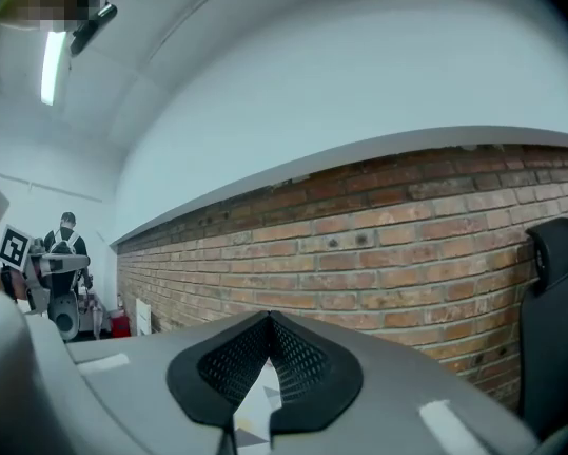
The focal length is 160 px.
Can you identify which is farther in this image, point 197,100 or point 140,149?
point 140,149

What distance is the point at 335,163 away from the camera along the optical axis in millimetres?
435

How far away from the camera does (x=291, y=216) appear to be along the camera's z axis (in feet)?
1.79

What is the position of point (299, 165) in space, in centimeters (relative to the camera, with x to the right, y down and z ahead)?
(4.6, -17.8, 43.8)

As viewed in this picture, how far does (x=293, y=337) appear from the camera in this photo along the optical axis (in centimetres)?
7.8

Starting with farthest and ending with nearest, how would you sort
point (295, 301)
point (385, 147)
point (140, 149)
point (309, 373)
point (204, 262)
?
point (140, 149) → point (204, 262) → point (295, 301) → point (385, 147) → point (309, 373)

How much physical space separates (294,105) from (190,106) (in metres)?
0.86

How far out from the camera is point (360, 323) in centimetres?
38.9

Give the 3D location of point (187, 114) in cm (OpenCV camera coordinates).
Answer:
(-61.4, -74.2, 79.9)

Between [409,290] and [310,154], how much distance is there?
0.45 meters

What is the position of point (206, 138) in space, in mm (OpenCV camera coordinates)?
(-350, -409, 623)

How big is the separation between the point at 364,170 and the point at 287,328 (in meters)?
0.51

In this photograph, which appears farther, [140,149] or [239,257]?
[140,149]

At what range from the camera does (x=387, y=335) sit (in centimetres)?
35.0

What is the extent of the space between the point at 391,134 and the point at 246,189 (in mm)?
476

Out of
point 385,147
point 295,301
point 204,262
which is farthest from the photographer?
point 204,262

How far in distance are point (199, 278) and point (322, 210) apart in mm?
652

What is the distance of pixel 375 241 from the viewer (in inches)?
16.45

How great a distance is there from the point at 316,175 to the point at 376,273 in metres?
0.36

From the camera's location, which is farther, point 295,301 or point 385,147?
point 295,301

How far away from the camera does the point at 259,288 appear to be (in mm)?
548

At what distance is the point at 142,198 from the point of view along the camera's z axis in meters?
0.92

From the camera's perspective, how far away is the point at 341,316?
41.6cm
